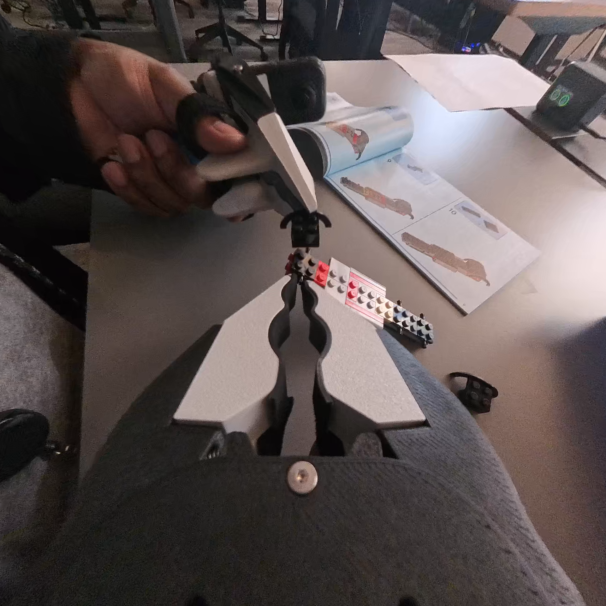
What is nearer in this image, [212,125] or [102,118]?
[212,125]

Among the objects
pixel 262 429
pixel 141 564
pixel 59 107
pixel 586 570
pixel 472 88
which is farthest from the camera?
pixel 472 88

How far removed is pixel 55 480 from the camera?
5.26 inches

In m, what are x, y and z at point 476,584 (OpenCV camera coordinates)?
(0.027, 0.043, 0.039)

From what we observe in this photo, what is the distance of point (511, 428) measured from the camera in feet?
0.56

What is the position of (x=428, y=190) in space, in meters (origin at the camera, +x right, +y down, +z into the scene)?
(0.141, -0.126, 0.284)

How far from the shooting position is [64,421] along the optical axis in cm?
14.6

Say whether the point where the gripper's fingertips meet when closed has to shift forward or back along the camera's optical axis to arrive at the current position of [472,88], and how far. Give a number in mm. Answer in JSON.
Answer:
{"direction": "forward", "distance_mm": 284}

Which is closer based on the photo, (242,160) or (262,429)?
(262,429)

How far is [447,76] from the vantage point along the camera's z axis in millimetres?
452

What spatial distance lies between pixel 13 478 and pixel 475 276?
332mm

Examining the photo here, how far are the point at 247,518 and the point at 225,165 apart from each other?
166mm

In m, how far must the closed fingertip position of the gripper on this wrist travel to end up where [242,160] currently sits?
0.08

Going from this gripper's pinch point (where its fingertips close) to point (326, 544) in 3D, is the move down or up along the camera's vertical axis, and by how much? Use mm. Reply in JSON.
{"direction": "down", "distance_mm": 55}

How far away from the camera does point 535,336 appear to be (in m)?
0.21

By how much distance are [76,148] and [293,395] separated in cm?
22.7

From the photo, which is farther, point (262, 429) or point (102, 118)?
point (102, 118)

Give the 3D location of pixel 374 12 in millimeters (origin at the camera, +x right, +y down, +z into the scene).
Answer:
(244, -985, 862)

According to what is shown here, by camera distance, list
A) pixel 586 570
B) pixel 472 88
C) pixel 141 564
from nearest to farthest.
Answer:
pixel 141 564, pixel 586 570, pixel 472 88

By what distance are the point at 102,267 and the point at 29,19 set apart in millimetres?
3468

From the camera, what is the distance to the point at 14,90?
0.16 meters

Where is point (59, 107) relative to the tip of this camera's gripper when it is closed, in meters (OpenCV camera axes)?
(-0.156, -0.111, 0.011)

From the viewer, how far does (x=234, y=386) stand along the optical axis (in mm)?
73

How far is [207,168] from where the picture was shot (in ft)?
0.50

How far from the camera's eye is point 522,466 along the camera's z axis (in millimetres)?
159

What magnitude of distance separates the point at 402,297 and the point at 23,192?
32.3cm

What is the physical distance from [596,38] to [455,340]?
14.115 feet
